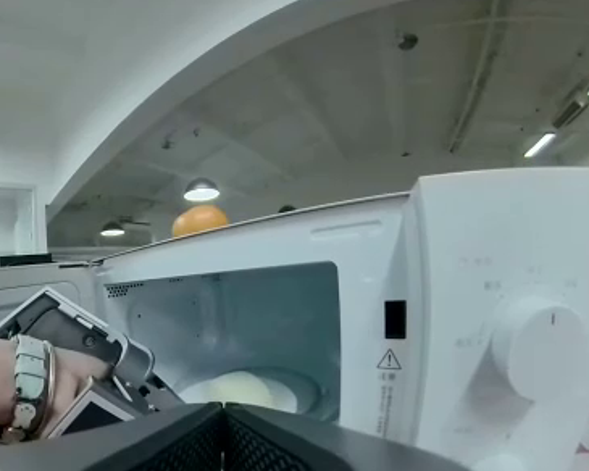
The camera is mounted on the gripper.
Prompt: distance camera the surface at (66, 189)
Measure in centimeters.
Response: 199.6 centimeters

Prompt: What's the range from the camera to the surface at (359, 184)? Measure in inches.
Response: 208.5 inches

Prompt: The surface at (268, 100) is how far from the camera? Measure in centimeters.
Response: 322.5 centimeters

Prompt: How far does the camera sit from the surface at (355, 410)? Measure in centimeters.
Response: 13.6 centimeters

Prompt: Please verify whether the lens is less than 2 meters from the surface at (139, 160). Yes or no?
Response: no

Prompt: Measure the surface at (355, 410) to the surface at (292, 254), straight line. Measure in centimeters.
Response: 11.2 centimeters

